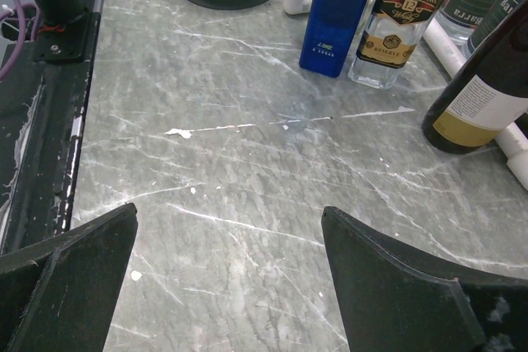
Q: What's the forward offset of the bottle near [496, 86] from the fingertips along the tool axis in centimeters?
A: 17.5
Q: Should the hand be moved left or right to match up with the bottle near [496, 86]?
A: right
